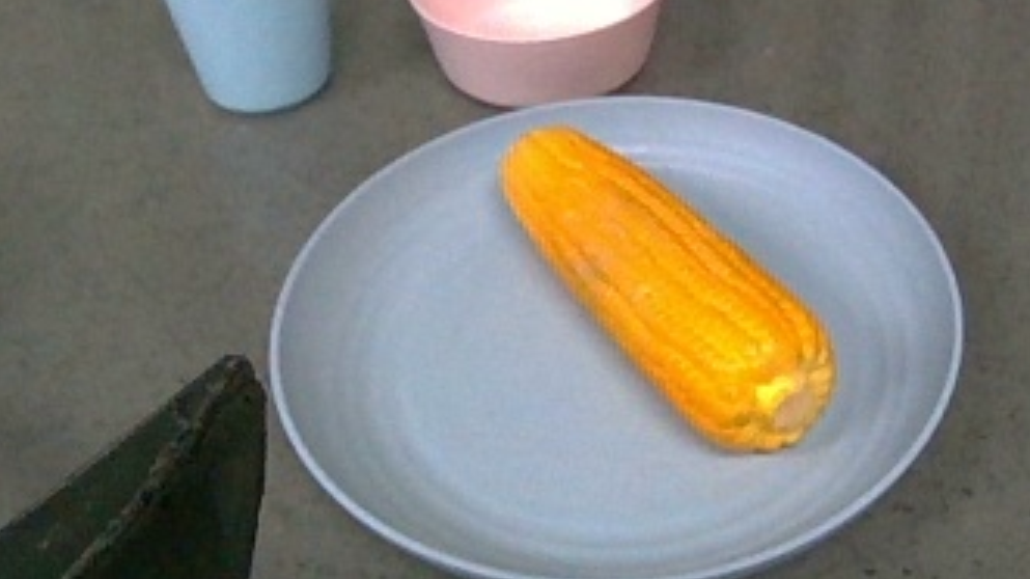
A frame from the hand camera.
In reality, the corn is 2 inches wide.
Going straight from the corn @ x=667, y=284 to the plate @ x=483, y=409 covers 3 inches.
